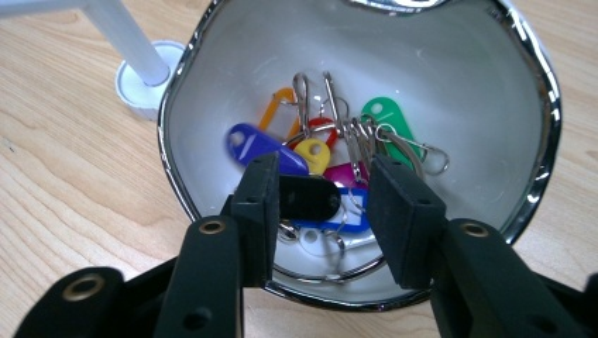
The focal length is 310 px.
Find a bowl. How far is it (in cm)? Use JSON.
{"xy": [536, 92], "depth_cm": 8.8}
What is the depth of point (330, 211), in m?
0.145
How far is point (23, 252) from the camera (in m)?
0.195
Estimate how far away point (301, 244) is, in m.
0.149
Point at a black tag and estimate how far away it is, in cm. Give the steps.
Position in the image: (306, 197)
Edges: (309, 220), (310, 176)
Span in pixels = sqrt((310 - 309)^2 + (220 - 176)^2) = 44 px
Actual span: about 2.1 cm
Depth = focal length * actual span / span in pixels = 310 * 2.1 / 44 = 14.8 cm
